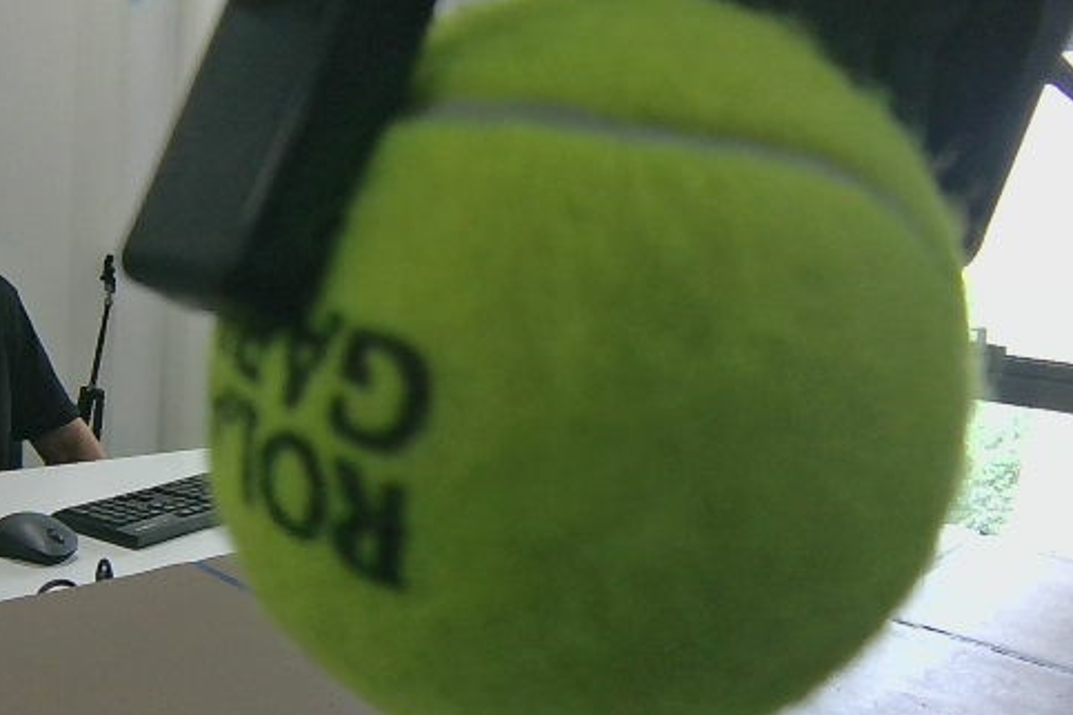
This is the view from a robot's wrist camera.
To grasp the tennis ball, what opening width is needed? No need to be exact.
Answer: 75 millimeters
Need the closer of the mouse and the tennis ball to the camera.
Answer: the tennis ball
Estimate the distance that separates the tennis ball at pixel (592, 465) and the keyboard at pixel (156, 514). No need to be exact.
Answer: 1204 millimeters
How far into the scene is the keyboard, counting from the camera? No need to be exact.
Answer: 1243 millimeters
